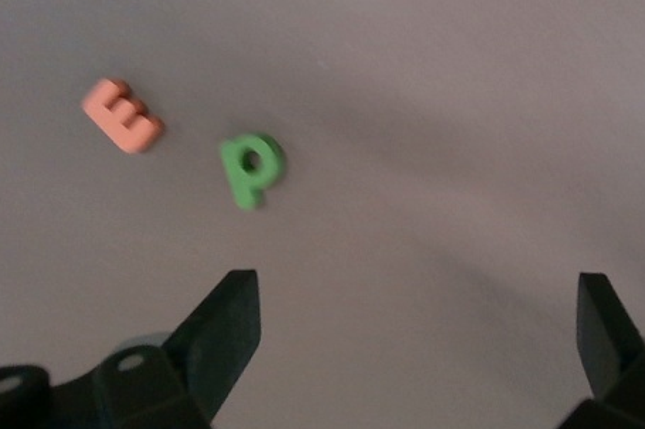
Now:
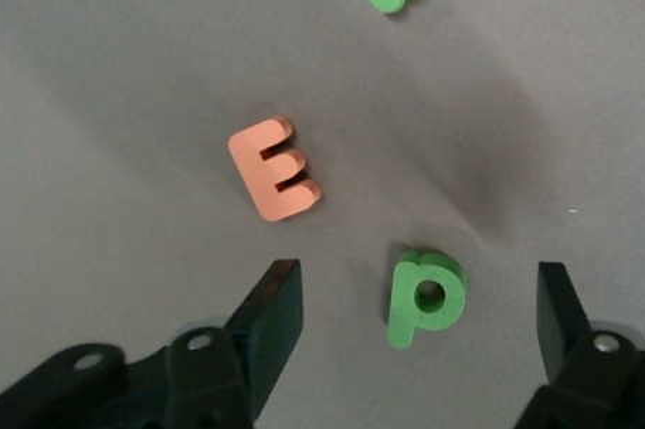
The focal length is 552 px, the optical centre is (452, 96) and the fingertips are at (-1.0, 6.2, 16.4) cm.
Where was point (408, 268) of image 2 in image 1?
[229, 146]
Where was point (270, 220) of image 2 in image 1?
[130, 152]
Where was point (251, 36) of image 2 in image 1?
[76, 33]
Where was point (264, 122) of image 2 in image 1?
[99, 83]
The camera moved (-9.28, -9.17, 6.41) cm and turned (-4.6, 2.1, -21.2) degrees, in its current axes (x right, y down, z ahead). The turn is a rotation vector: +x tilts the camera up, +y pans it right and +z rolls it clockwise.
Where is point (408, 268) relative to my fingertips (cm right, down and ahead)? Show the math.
Match in image 1: (229, 146)
Lens distortion: small
With the camera's turn undone = (229, 146) rotated by (4.6, -2.1, 21.2) degrees = (210, 14)
Parallax in y = 14 - 268 = -254 px
Pixels from centre = 14 - 96 = -82 px
Depth = (focal length * move down - pixels from centre * move ahead) / parallax = (552 * (-9.17) - (-82) * 6.41) / (-254) = (-5061.84 - (-525.62)) / (-254) = -4536.22 / (-254) = 17.9 cm
Right of the camera = (x - centre x) * depth / focal length = (408 - 452) * 17.9 / 552 = -1.4 cm
Down from the camera = (y - centre y) * depth / focal length = (268 - 96) * 17.9 / 552 = 5.6 cm
From the fingertips = (right, down, depth) - fingertips = (-1.4, 5.6, 17.9) - (-1.0, 6.2, 16.4) = (-0.4, -0.6, 1.5) cm
Between the fingers? maybe
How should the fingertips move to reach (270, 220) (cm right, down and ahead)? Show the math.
Match in image 1: (130, 152)
Lens distortion: small
With the camera's turn undone = (130, 152) rotated by (4.6, -2.1, 21.2) degrees = (111, -18)
Parallax in y = -18 - 220 = -238 px
Pixels from centre = -18 - 96 = -114 px
Depth = (focal length * move down - pixels from centre * move ahead) / parallax = (552 * (-9.17) - (-114) * 6.41) / (-238) = (-5061.84 - (-730.74)) / (-238) = -4331.1 / (-238) = 18.2 cm
Right of the camera = (x - centre x) * depth / focal length = (270 - 452) * 18.2 / 552 = -6.0 cm
Down from the camera = (y - centre y) * depth / focal length = (220 - 96) * 18.2 / 552 = 4.1 cm
From the fingertips = (right, down, depth) - fingertips = (-6.0, 4.1, 18.2) - (-1.0, 6.2, 16.4) = (-5.0, -2.1, 1.8) cm
Between the fingers? no
